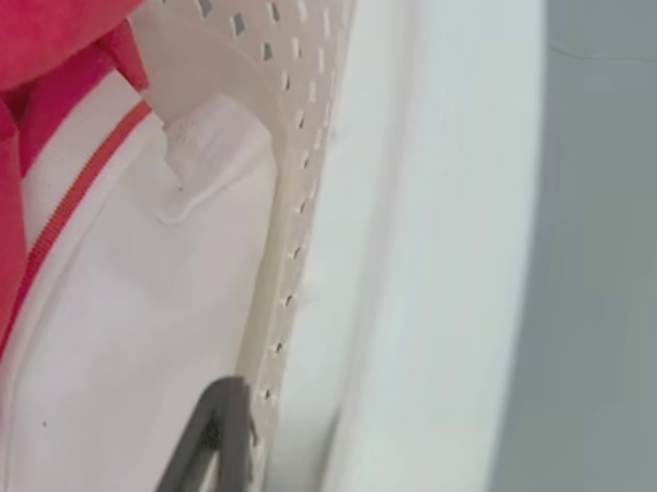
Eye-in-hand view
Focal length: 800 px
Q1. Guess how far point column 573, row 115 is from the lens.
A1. About 23.6 cm

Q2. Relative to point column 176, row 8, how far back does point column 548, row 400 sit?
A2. About 3.1 cm

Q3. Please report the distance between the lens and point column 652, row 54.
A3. About 23.8 cm

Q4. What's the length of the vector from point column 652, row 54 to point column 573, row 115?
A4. About 2.8 cm

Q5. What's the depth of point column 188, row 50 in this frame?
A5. About 19.3 cm

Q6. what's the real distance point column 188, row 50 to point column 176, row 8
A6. About 1.0 cm

